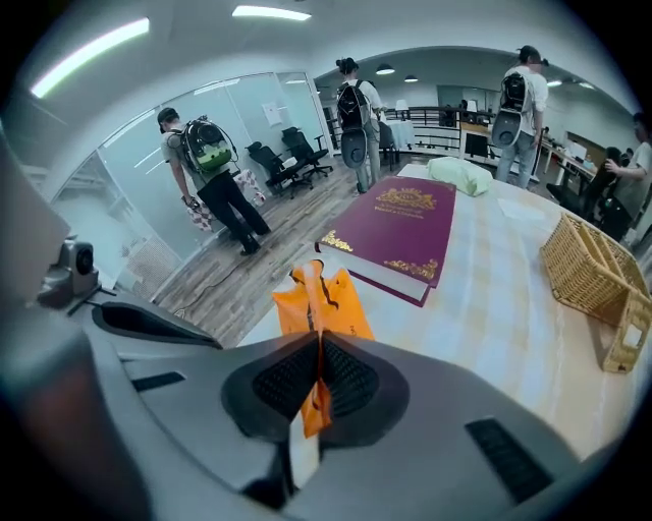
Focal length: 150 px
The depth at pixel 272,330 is 0.20 metres.
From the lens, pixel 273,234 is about 1.86 metres away.
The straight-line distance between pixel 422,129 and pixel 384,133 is 1.50 metres.
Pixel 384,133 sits 1.80 metres from the camera.
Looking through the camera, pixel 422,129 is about 2.30 metres away.
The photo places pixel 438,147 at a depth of 2.37 metres.
